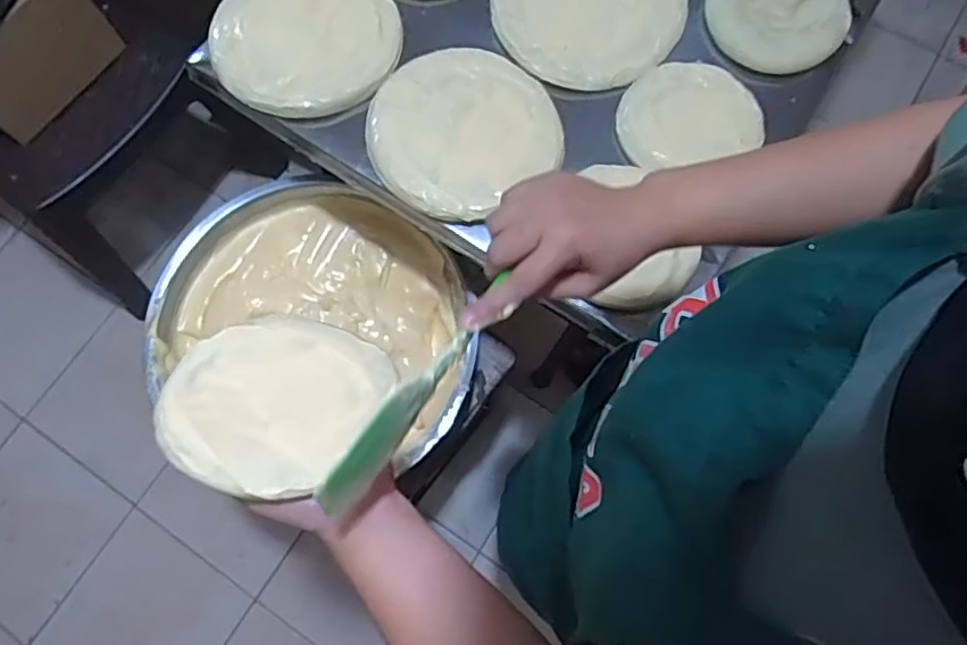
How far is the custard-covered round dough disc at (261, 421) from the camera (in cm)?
43.4
